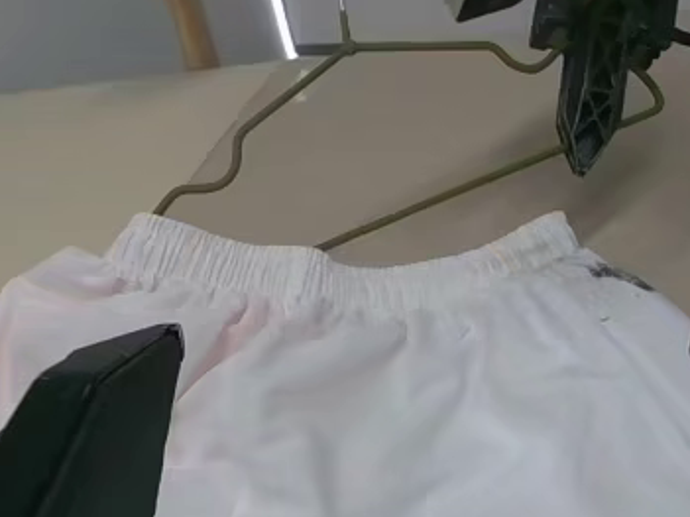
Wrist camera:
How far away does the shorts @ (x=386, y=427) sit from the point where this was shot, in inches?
Somewhere near 12.3 in.
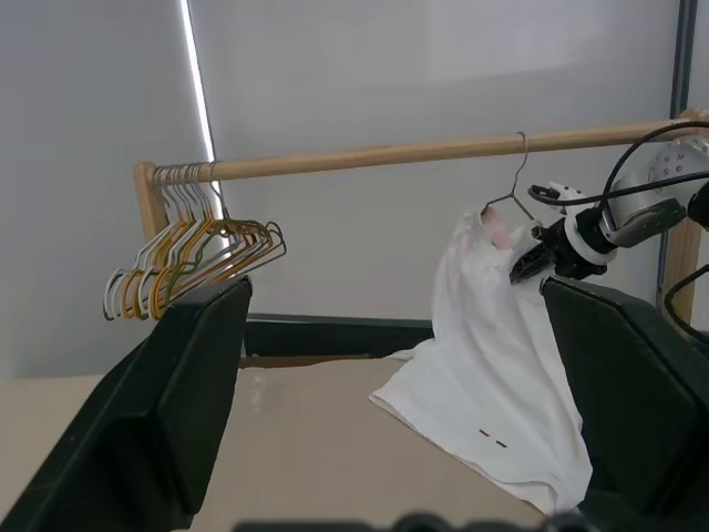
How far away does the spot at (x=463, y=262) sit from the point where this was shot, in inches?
Somewhere near 24.0 in.
